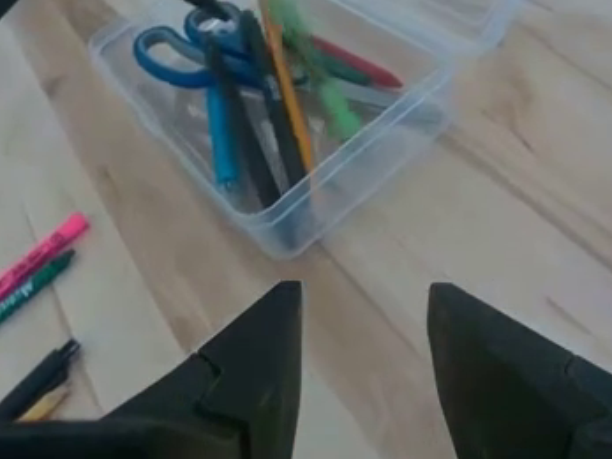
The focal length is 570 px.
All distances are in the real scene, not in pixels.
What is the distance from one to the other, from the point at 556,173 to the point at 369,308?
0.10 metres

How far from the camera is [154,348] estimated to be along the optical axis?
0.877 feet

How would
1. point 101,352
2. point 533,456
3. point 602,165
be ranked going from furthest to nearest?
1. point 101,352
2. point 602,165
3. point 533,456

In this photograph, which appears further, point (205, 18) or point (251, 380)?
point (205, 18)

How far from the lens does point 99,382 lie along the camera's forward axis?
0.27 meters

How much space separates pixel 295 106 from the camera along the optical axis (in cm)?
29.7

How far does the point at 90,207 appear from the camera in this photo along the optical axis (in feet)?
1.09

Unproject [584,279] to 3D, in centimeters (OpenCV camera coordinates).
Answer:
(10.8, 1.9, 22.1)

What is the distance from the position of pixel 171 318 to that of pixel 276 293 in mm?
186

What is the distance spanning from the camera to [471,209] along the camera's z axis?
25.4cm

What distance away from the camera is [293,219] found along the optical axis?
10.94 inches

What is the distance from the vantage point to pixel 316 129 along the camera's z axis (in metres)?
0.30

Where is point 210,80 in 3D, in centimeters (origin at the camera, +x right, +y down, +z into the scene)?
(-5.4, -8.5, 32.6)

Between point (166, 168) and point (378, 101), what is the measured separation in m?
0.13

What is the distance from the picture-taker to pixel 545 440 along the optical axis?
2.56 inches

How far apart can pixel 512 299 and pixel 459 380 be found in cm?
14.8

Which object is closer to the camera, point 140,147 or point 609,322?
point 609,322

